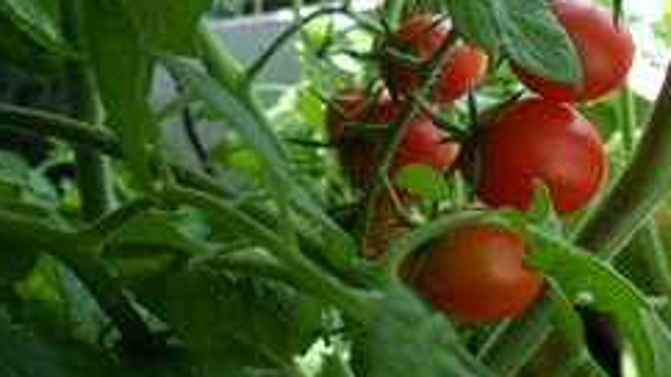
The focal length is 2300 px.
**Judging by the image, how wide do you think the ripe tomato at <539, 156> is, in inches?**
1.2 inches

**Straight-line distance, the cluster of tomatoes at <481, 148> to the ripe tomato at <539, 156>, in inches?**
1.0 inches

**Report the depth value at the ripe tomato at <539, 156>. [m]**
0.564 meters

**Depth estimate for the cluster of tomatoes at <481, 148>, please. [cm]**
58.4 centimeters

